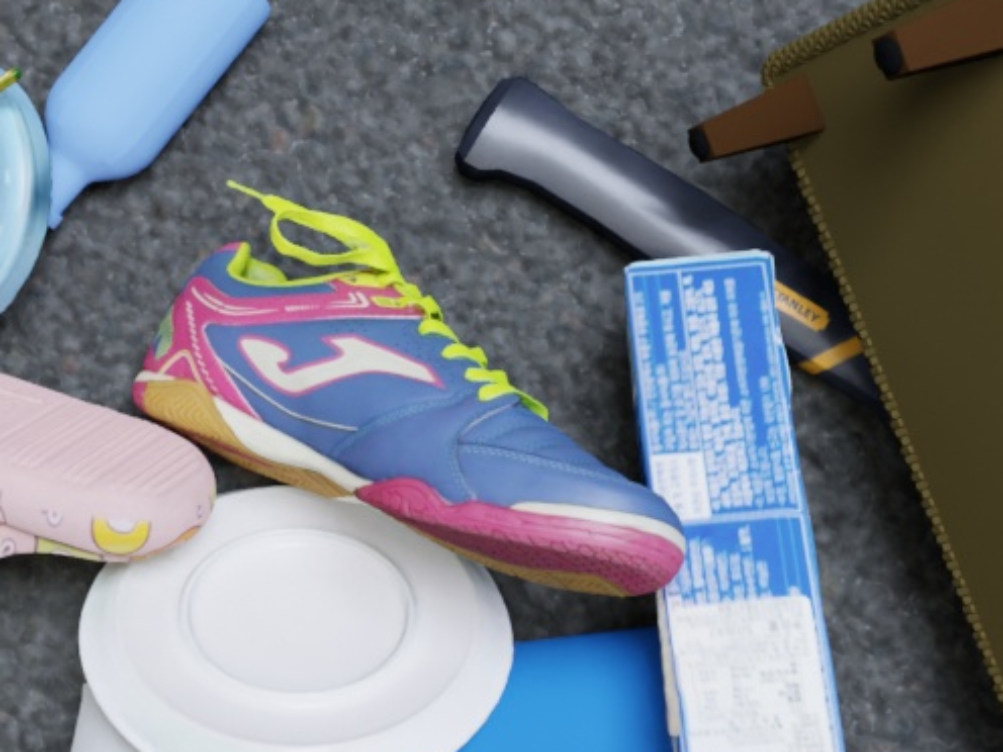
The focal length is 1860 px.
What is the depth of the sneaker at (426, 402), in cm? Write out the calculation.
Opposite edges: (175, 294), (684, 548)
Real size across the line of sight: about 19.9 cm
Size in pixels = sqrt((684 - 175)^2 + (548 - 294)^2) = 569 px
Distance = focal length * real size / size in pixels = 1860 * 19.9 / 569 = 65.1 cm
